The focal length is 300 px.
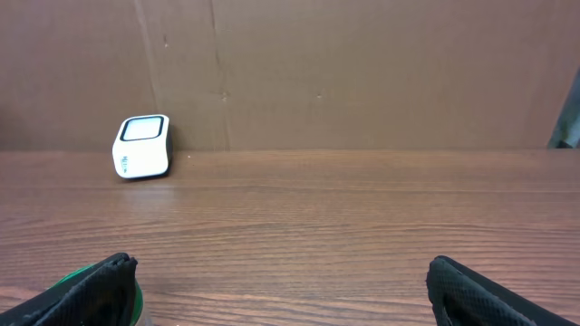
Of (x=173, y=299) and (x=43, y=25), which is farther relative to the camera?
(x=43, y=25)

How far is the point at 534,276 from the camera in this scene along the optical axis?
313mm

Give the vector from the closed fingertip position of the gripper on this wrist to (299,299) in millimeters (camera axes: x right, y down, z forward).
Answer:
(13, 104, 202)

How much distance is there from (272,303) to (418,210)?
255mm

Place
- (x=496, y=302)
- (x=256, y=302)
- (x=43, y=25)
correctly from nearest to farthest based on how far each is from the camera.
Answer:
(x=496, y=302) < (x=256, y=302) < (x=43, y=25)

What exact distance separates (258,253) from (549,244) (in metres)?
0.357

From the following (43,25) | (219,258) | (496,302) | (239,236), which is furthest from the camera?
(43,25)

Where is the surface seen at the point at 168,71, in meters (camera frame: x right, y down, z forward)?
(-0.240, -0.183, 0.589)

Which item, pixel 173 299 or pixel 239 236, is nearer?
pixel 173 299

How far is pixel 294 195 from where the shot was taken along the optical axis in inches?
18.70

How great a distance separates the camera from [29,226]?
0.420 metres

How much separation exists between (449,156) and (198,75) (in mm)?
528

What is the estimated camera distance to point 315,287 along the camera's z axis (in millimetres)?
310

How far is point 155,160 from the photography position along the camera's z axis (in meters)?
0.522

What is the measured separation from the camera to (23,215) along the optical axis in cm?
44.7

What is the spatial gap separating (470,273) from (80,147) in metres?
0.808

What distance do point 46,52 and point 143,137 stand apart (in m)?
0.293

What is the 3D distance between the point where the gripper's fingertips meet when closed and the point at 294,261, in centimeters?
26.3

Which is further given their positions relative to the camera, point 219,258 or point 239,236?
point 239,236

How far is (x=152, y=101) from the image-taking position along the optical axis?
24.40 inches

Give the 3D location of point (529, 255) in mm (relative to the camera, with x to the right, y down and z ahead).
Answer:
(283, 110, 340)

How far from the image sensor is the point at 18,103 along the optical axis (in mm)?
645

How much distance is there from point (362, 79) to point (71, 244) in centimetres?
54.3

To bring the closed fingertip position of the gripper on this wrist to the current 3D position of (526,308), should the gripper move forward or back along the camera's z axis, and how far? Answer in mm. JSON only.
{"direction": "back", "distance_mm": 32}

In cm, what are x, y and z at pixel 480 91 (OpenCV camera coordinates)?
(37.6, -13.8, 56.6)

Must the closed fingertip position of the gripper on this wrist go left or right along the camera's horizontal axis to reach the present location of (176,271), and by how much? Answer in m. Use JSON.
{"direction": "left", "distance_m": 0.127}

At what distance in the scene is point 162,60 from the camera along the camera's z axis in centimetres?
57.9
